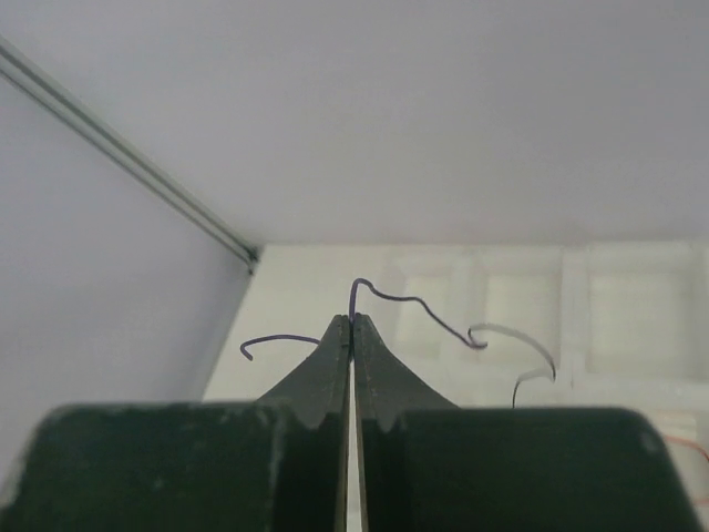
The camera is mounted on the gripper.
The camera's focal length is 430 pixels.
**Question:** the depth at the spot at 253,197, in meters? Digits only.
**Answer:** 0.681

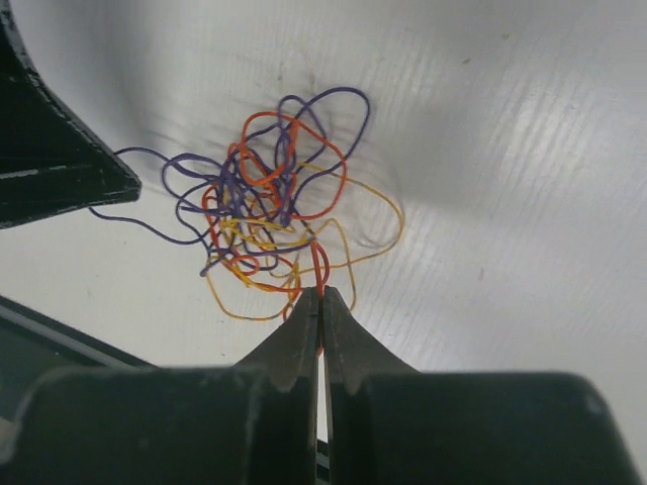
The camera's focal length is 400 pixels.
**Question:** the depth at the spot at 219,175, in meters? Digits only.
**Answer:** 0.218

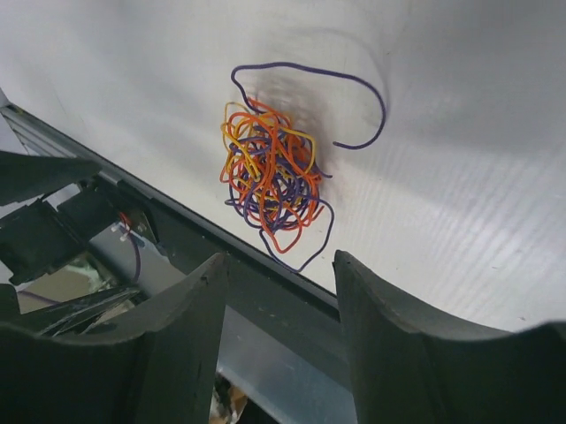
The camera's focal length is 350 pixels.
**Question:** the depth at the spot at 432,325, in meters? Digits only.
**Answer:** 0.071

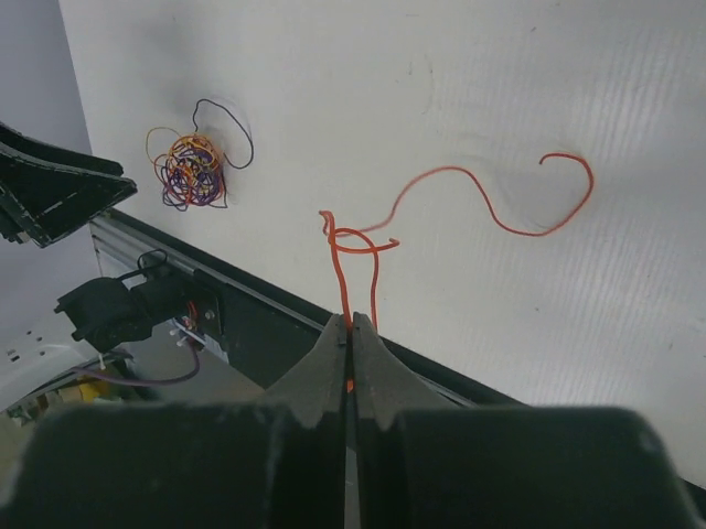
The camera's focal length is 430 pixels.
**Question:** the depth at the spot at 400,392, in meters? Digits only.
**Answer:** 0.080

